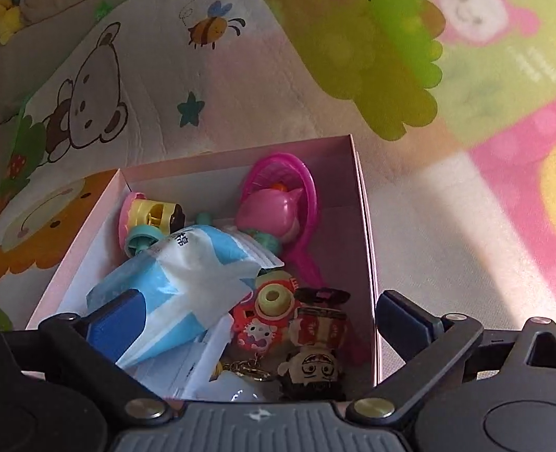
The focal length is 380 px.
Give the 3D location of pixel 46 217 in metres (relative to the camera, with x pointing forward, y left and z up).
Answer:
(0.419, 0.286, 0.006)

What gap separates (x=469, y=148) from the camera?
0.30 metres

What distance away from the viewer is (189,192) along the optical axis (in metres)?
0.32

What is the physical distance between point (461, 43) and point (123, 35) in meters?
0.49

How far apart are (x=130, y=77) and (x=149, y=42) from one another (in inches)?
2.44

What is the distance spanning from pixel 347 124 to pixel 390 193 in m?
0.09

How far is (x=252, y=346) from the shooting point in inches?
8.20

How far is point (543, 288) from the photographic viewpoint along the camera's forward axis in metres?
0.21

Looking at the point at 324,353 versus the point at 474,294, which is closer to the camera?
the point at 324,353

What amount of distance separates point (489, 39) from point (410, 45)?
80 millimetres

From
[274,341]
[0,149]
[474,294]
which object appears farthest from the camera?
[0,149]

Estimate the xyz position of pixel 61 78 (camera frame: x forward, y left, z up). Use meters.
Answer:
(0.645, 0.431, 0.288)

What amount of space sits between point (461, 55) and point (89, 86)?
57.9 cm

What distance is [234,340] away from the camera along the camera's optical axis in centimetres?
21.2

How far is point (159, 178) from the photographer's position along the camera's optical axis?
1.020 feet

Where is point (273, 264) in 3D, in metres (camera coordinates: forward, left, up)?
(0.219, 0.002, -0.022)

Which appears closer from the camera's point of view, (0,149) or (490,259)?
(490,259)

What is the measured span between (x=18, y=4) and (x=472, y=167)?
1429 mm

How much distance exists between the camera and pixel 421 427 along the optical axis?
2.07 inches

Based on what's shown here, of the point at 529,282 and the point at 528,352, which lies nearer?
the point at 528,352

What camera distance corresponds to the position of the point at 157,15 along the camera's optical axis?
1.604 ft

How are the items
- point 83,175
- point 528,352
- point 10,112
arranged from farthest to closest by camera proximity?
point 10,112 > point 83,175 > point 528,352

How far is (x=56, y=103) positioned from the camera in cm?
64.2
